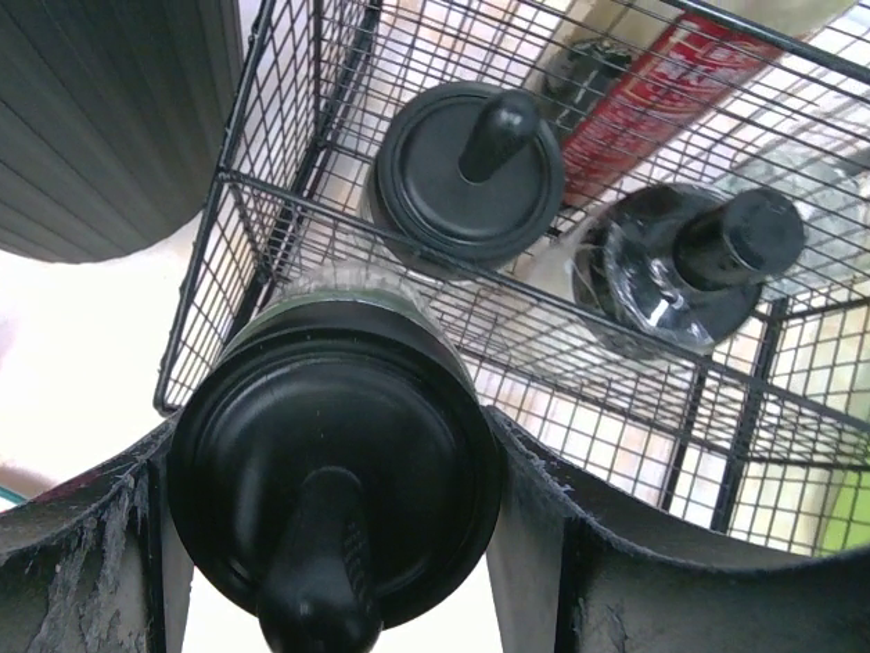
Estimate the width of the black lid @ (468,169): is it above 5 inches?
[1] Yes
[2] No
2
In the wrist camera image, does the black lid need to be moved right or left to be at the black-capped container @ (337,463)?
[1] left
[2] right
1
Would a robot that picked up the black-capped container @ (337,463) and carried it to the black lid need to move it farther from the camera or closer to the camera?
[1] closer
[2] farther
2
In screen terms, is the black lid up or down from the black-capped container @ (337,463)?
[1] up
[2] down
1
